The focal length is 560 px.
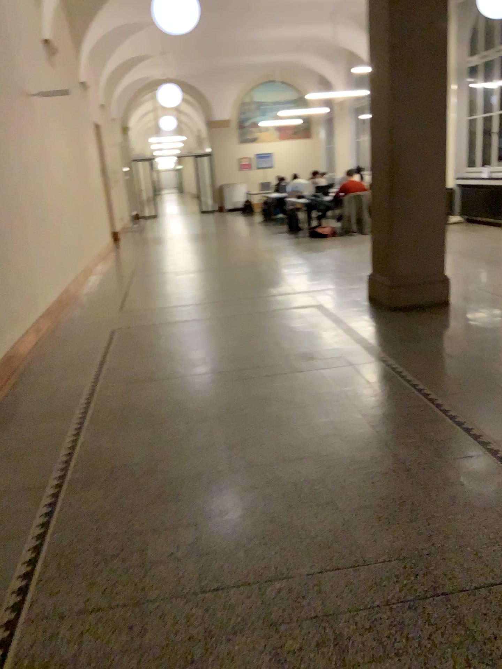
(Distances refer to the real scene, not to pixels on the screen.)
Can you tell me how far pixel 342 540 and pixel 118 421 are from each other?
170cm

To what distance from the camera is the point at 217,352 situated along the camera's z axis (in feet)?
14.7

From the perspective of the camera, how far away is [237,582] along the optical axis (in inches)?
77.7

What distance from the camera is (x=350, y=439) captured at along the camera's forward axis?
295cm

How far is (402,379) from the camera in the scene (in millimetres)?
3689

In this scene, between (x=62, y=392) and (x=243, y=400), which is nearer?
(x=243, y=400)

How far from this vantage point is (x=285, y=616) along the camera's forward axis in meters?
1.81

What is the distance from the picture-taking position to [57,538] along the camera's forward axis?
2.31m

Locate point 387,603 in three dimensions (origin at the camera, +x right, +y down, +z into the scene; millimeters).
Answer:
(448, 904, 1831)

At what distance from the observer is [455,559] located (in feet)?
6.57

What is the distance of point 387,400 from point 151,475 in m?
1.50

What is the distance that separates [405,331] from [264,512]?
2705 millimetres

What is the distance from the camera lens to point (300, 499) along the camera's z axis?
2449mm

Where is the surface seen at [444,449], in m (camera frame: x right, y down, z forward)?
(0.96, 0.60, 2.77)

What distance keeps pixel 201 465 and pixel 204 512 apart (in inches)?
16.1

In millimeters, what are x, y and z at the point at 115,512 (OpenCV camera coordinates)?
(-590, 811, 2453)

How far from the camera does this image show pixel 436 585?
189 centimetres

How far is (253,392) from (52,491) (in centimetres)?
144

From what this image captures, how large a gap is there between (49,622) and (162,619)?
38 centimetres
